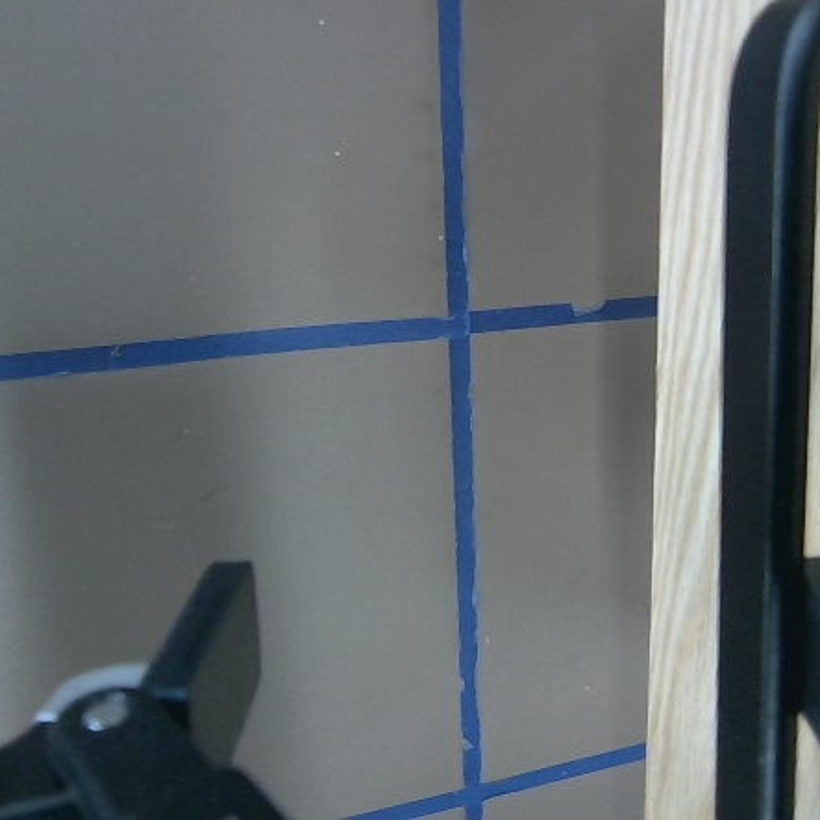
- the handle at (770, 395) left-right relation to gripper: right
